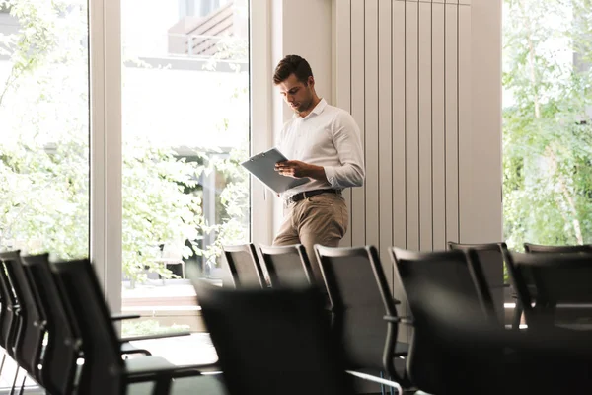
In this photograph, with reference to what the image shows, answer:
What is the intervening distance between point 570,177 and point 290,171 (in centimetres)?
318

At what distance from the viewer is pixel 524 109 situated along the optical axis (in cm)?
649

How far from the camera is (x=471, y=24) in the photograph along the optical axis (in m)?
5.73

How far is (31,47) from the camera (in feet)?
16.9

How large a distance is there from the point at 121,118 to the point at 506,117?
2951 mm

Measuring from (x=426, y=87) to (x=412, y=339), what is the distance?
10.2 ft

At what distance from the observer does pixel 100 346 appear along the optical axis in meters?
2.38

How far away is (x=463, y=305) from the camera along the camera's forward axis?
249cm

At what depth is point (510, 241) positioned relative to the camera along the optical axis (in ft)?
20.7

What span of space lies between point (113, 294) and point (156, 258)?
0.35m

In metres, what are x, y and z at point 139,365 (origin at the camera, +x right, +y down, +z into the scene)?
(-0.58, 0.62, 3.09)

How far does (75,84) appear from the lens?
5.16 meters

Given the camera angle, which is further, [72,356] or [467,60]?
[467,60]

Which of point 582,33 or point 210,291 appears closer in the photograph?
point 210,291

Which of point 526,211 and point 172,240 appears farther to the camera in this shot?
point 526,211

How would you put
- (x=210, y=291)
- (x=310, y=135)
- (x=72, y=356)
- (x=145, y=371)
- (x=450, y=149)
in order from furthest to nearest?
(x=450, y=149)
(x=310, y=135)
(x=72, y=356)
(x=145, y=371)
(x=210, y=291)

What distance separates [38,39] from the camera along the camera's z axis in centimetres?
517

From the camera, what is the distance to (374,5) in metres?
5.42

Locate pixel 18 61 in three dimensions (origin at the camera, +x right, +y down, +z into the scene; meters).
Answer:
(-1.70, -0.83, 5.13)

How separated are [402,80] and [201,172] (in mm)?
1439

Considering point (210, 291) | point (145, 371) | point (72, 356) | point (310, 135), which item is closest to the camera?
point (210, 291)

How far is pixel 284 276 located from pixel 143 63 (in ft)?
8.22

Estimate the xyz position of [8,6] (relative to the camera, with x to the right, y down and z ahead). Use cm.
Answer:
(-175, -116, 511)
